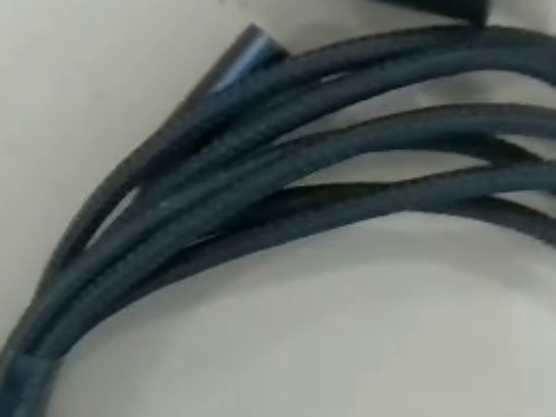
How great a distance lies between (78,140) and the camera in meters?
0.133

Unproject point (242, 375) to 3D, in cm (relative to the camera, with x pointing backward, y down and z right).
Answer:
(-15.0, 3.3, -0.7)

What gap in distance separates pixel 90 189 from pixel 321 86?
0.047 meters

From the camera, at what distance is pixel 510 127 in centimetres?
11.8

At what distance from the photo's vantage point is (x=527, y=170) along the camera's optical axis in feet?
0.393

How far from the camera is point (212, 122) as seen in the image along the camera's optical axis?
0.387 feet

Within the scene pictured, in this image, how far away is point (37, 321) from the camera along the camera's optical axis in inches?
4.77

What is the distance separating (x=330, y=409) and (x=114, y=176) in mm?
67

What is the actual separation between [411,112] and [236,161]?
28 mm

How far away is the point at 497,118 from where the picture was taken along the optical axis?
0.387 ft

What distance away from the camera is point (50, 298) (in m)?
0.120

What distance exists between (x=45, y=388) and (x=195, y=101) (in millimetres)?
56

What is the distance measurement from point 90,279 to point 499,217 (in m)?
0.068

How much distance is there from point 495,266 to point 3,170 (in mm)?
93

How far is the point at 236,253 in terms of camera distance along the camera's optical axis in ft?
0.406

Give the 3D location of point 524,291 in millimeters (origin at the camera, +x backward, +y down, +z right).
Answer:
(-149, 15, 49)

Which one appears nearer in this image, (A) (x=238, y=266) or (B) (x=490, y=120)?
(B) (x=490, y=120)

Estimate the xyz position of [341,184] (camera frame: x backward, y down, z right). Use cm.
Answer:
(-12.3, -0.4, 1.0)

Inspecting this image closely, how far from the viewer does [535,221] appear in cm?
13.1

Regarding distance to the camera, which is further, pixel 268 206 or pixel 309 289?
pixel 309 289

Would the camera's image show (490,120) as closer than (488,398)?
Yes
